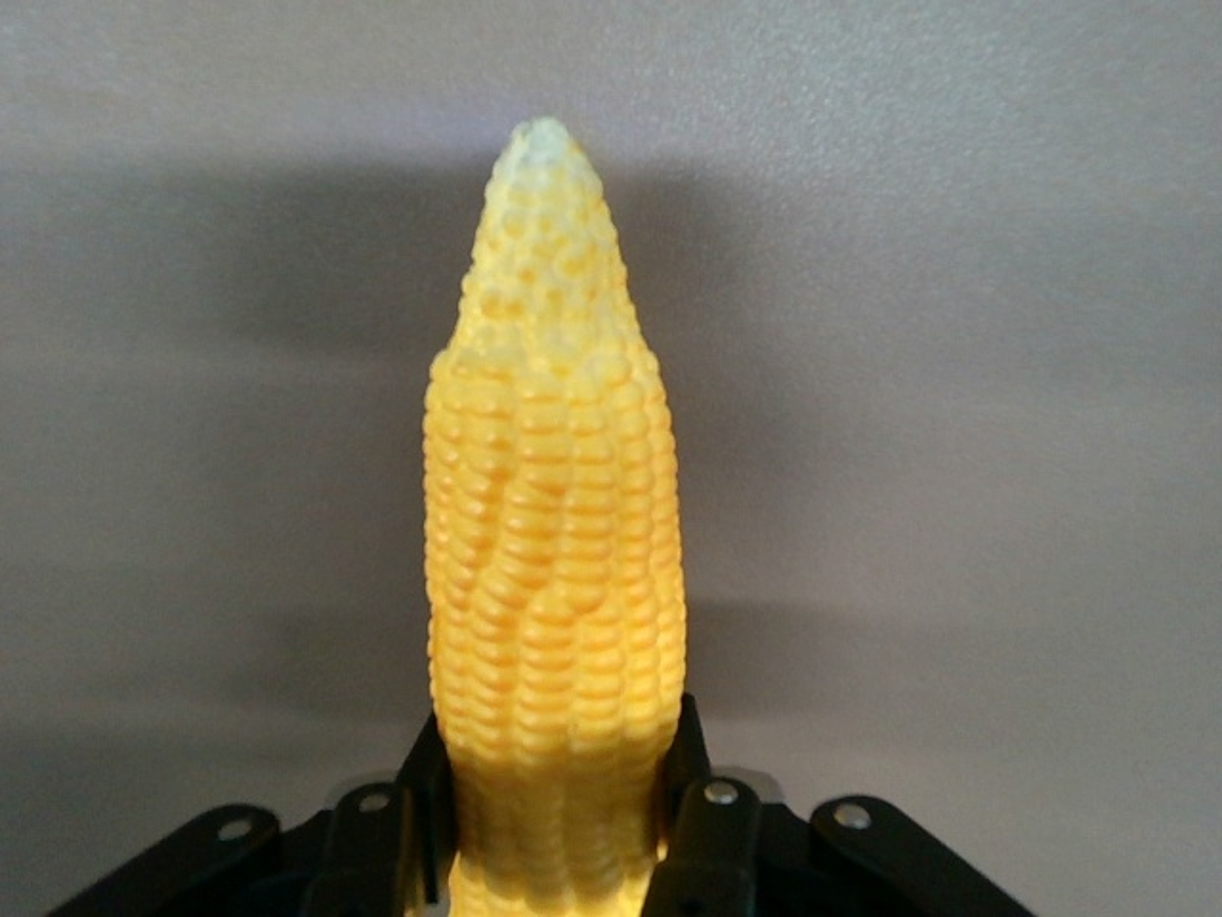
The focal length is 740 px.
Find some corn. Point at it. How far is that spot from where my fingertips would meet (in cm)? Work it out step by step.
Where the fingertips would meet: at (567, 730), depth: about 16.4 cm
Corn: at (554, 577), depth: about 11.2 cm
Forward = object depth - fingertip depth = 11.2 - 16.4 = -5.2 cm
Right of the fingertips: about 0.2 cm
Down from the fingertips: about -4.2 cm
Total distance = sqrt(forward^2 + right^2 + down^2) = sqrt((-5.2)^2 + 0.2^2 + (-4.2)^2) = 6.7 cm
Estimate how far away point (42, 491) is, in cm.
15.6
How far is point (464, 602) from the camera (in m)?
0.116
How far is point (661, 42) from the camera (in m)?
0.122
